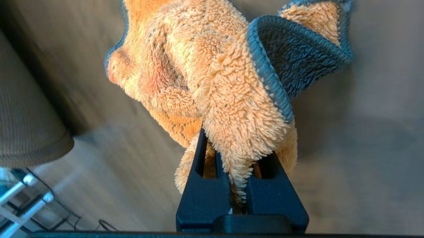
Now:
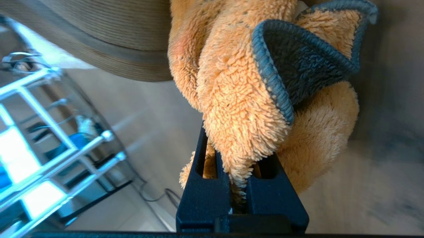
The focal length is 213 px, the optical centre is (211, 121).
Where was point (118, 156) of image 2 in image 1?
[45, 197]
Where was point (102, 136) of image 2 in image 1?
[23, 181]
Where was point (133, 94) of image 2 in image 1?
hidden
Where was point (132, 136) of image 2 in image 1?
[55, 177]
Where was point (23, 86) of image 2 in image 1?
out of view
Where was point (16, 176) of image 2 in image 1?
out of view
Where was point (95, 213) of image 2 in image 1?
out of view
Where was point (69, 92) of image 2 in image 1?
out of view
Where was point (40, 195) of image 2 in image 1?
out of view
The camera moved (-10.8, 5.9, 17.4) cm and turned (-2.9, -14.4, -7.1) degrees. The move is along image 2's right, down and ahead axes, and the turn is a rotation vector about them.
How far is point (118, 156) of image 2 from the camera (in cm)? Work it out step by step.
In image 1: (45, 197)
Lens distortion: small
Corrected for the turn = (45, 197) rotated by (2.9, 14.4, 7.1) degrees = (114, 160)
Disparity in x = 114 - 118 = -4 px, too small to triangulate
Estimated depth ≈ 113.0 cm
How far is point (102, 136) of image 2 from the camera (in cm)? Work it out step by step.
In image 1: (23, 181)
Lens distortion: small
Corrected for the turn = (23, 181) rotated by (2.9, 14.4, 7.1) degrees = (99, 144)
Disparity in y = 144 - 136 = 8 px, too small to triangulate
Estimated depth ≈ 99.9 cm
